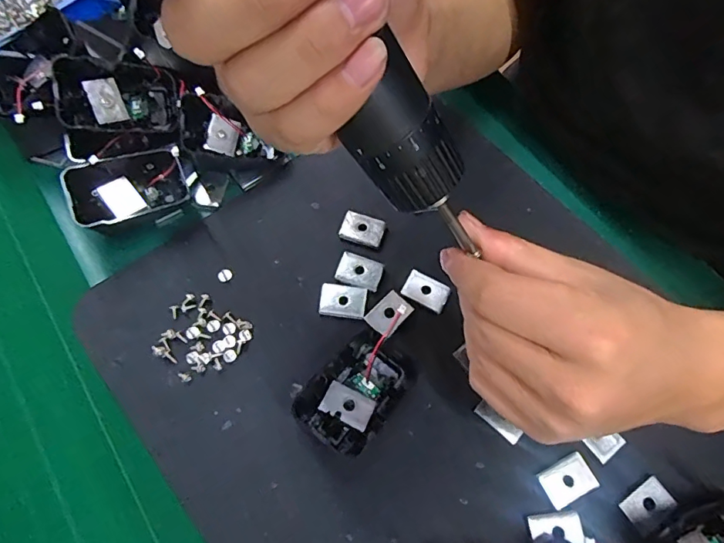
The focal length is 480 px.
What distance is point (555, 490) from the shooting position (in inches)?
10.29

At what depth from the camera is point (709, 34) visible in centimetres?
21.2

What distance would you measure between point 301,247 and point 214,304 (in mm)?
66

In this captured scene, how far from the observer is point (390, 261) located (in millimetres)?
315

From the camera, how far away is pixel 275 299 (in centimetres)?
30.6

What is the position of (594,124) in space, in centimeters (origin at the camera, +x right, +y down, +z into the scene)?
(15.0, -9.5, 31.2)

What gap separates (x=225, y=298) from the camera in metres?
0.30

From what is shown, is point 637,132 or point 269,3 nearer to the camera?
point 269,3

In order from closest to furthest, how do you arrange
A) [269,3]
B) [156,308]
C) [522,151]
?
[269,3] < [156,308] < [522,151]

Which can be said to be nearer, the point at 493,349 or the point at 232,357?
the point at 493,349

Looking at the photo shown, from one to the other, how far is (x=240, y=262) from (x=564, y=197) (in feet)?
0.77

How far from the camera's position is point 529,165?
0.36m

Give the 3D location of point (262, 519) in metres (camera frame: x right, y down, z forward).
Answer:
(-0.053, 0.132, 0.256)

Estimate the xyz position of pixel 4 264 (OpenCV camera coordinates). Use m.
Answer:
(-1.063, -0.022, 1.432)

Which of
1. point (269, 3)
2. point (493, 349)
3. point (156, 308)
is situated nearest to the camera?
point (269, 3)

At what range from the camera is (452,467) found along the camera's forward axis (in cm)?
26.9

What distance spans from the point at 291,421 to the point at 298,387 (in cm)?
2.0

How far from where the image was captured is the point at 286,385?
0.28 metres

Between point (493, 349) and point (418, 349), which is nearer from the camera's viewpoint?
point (493, 349)

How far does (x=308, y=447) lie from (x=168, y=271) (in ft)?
0.47

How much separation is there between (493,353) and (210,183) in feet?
0.78

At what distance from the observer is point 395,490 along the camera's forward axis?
10.35 inches

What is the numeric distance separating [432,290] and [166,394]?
0.17 m
